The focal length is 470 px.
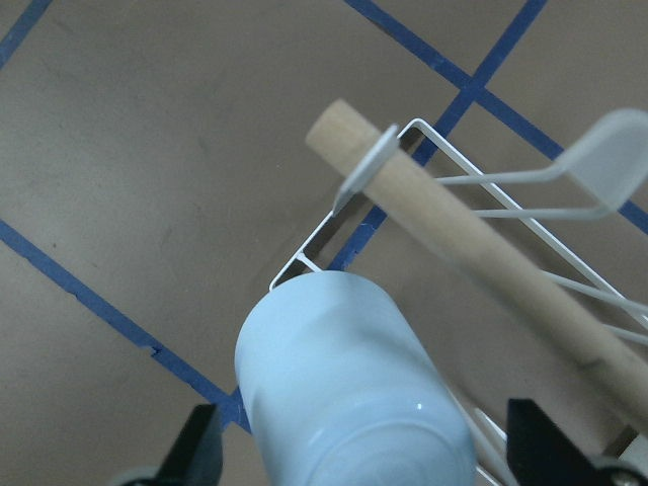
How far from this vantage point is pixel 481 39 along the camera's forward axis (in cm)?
27.7

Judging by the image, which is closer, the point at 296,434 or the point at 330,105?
the point at 296,434

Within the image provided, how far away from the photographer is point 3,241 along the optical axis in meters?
0.281

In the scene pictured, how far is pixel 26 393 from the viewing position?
0.282 m

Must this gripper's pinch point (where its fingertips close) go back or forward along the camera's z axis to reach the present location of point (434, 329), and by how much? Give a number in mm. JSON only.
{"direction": "forward", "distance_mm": 117}

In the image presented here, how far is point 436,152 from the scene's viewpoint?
10.89 inches

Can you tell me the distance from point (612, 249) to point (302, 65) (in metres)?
0.212

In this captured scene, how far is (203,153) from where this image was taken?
0.280 m

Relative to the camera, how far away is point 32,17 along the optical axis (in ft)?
0.922

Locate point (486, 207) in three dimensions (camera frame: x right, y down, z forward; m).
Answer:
(0.094, -0.021, 0.275)

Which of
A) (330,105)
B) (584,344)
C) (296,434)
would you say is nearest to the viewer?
(584,344)

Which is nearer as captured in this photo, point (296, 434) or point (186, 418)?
point (296, 434)

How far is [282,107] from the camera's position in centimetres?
27.9

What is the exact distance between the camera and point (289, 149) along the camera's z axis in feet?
0.915

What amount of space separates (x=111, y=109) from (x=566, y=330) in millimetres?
271

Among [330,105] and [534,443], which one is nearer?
[534,443]

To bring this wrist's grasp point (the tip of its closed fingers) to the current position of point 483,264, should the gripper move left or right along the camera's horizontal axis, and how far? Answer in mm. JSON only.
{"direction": "right", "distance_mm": 24}

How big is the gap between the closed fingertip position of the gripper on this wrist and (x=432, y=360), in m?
0.128

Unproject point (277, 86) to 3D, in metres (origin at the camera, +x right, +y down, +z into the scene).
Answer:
(-0.028, -0.093, 0.279)

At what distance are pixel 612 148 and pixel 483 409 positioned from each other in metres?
0.199

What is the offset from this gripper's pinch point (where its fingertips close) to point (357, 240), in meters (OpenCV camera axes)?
(0.007, -0.059, 0.118)

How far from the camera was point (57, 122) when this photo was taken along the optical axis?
0.281 metres

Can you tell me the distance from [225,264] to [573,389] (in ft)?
0.716

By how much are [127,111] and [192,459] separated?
0.228 meters

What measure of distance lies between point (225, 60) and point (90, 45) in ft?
0.268

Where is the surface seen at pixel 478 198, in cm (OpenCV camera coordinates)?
(8.9, -2.6, 27.5)

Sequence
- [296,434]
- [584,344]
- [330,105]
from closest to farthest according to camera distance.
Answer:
[584,344], [296,434], [330,105]
